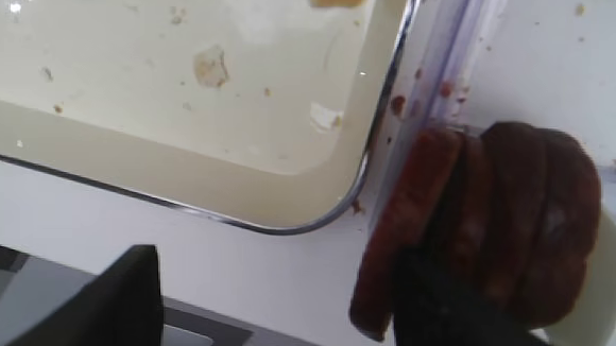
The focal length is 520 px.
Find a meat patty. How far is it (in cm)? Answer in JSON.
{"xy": [407, 212], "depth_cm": 12.1}
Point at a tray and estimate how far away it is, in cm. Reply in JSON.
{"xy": [65, 73], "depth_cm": 18.9}
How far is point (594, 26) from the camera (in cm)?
15.2
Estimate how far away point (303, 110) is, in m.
0.177
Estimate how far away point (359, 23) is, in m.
0.163
